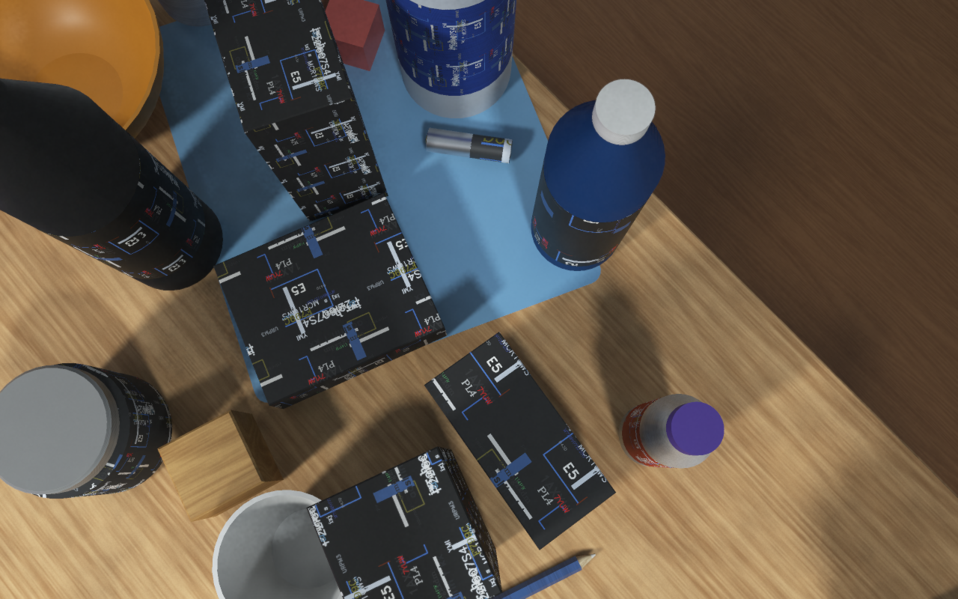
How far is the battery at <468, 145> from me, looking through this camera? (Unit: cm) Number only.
60.2
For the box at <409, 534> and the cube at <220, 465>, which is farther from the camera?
cube
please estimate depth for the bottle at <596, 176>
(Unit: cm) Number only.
43.6
